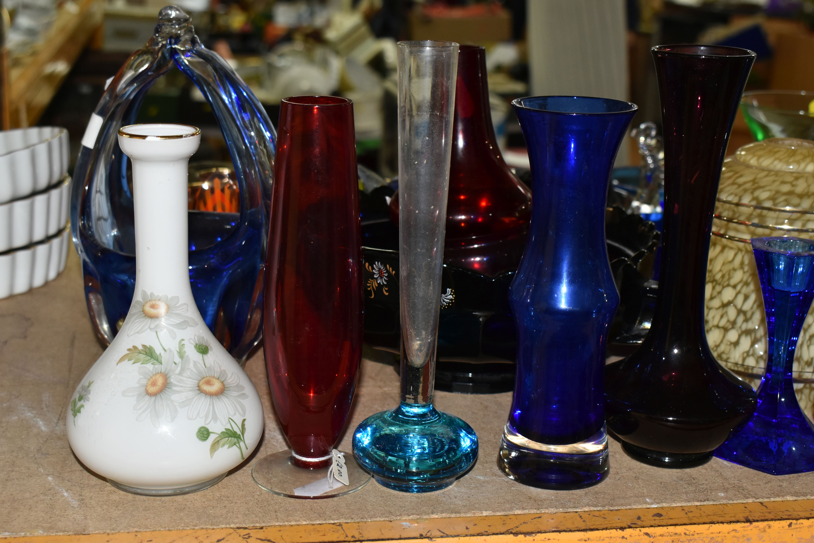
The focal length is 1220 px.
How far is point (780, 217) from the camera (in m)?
0.68
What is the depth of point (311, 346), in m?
0.60
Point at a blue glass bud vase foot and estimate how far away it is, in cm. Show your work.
Position in the image: (415, 448)
Endpoints: (353, 444), (477, 451)
Size in the image = sqrt((477 - 353)**2 + (451 - 444)**2) = 124 px
True size ~ 6.3 cm
Distance = focal length * true size / size in the image = 1220 * 6.3 / 124 = 62.0 cm
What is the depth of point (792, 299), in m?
0.61
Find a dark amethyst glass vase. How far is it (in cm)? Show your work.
Position in the image: (676, 351)
Endpoints: (667, 465), (702, 48)
Size in the image = sqrt((702 - 667)**2 + (465 - 48)**2) = 418 px
True size ~ 21.3 cm
Distance = focal length * true size / size in the image = 1220 * 21.3 / 418 = 62.2 cm
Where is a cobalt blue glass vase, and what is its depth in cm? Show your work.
Position in the image: (562, 295)
Endpoints: (553, 487), (575, 99)
Size in the image = sqrt((575 - 553)**2 + (487 - 99)**2) = 389 px
True size ~ 18.9 cm
Distance = focal length * true size / size in the image = 1220 * 18.9 / 389 = 59.3 cm
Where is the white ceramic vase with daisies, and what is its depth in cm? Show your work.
Position in the image: (163, 352)
Endpoints: (160, 124), (163, 492)
Size in the image = sqrt((163 - 160)**2 + (492 - 124)**2) = 368 px
True size ~ 17.9 cm
Distance = focal length * true size / size in the image = 1220 * 17.9 / 368 = 59.3 cm
